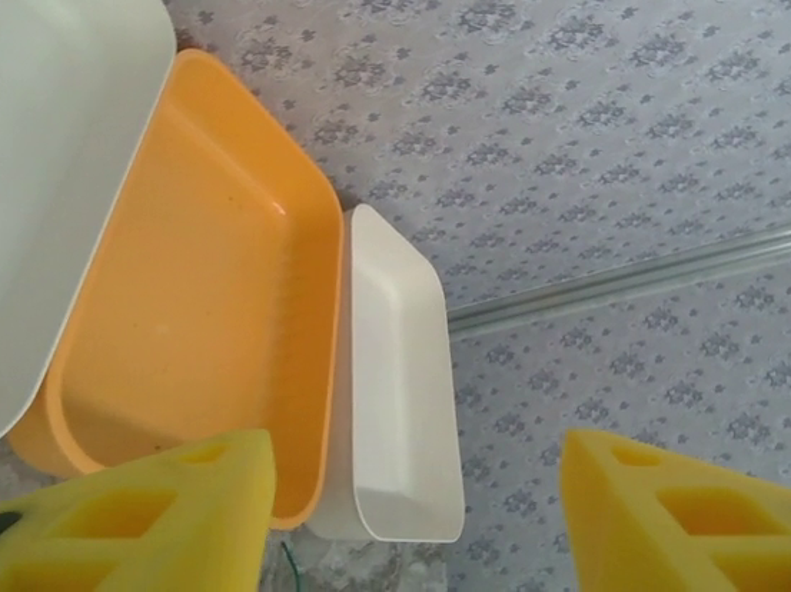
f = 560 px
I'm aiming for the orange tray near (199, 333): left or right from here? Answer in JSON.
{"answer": "left"}
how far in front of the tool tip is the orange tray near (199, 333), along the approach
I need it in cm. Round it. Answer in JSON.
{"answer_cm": 32}
